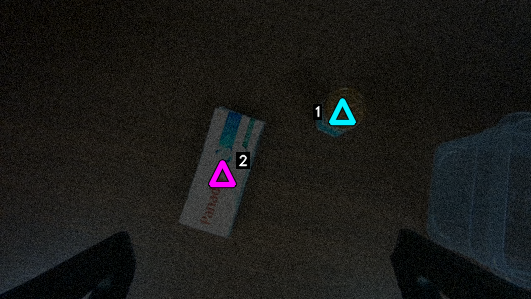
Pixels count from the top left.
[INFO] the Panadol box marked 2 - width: 0.050 m
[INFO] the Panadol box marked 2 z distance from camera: 0.264 m
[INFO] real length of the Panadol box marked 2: 0.121 m
